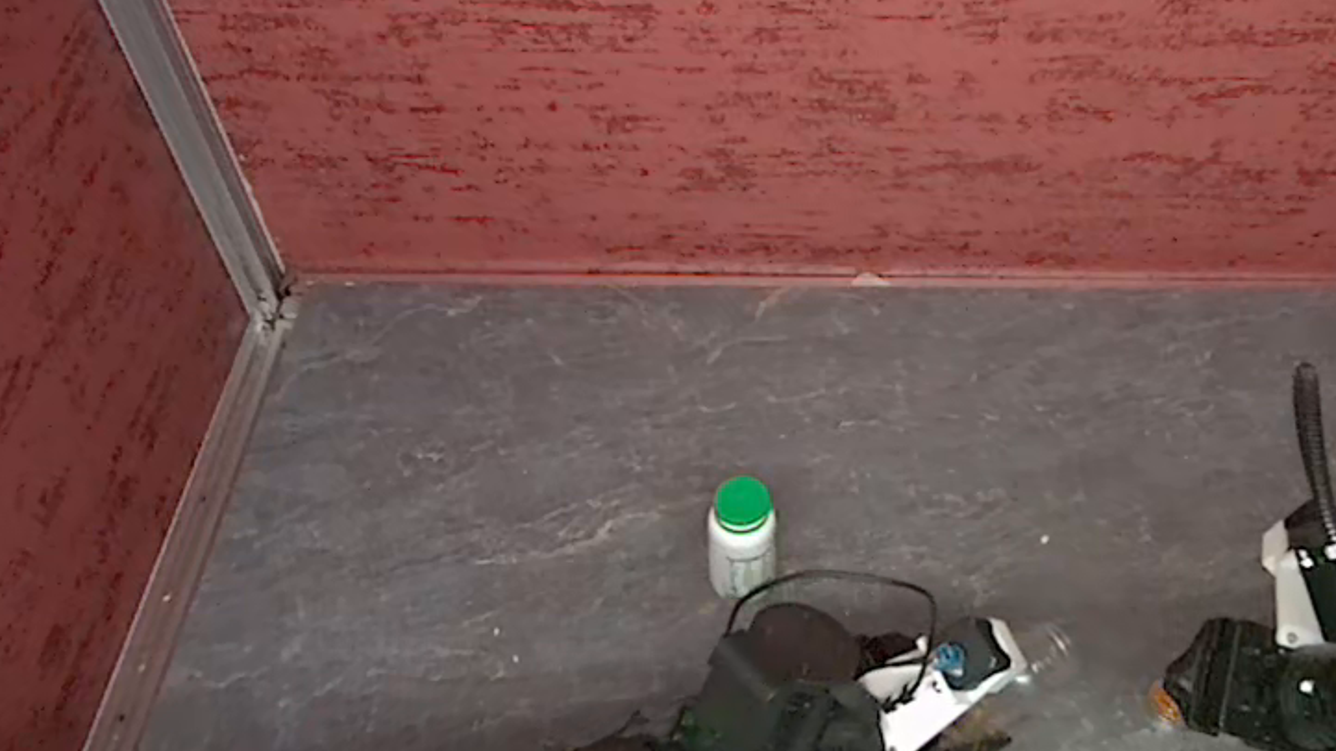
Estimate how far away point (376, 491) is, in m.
1.101
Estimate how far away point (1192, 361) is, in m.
1.186
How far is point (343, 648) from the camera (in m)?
1.010
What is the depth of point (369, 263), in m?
1.276
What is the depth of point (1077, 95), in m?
1.096
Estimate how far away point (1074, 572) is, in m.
1.054
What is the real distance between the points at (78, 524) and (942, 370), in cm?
69.2
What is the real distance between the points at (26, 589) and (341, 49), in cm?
47.0
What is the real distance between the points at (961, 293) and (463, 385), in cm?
45.5
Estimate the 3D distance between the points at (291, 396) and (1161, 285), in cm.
78.9
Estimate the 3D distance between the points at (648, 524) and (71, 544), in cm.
42.0
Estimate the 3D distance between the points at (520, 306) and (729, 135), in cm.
26.0
